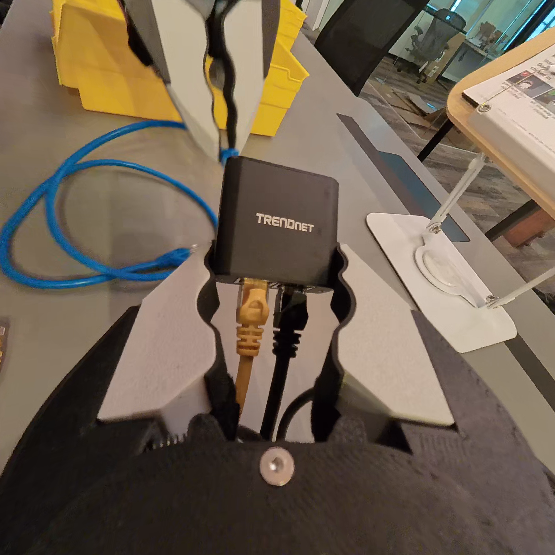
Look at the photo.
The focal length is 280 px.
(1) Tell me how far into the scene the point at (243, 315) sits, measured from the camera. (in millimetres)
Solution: 108 millimeters
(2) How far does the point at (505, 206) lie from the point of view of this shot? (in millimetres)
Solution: 2836 millimeters
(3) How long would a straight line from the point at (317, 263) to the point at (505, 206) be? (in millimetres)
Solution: 3607 millimeters
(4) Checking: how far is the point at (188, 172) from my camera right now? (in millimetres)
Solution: 339 millimeters
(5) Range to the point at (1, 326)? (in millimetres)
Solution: 184 millimeters
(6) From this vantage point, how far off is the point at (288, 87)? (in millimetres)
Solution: 389 millimeters
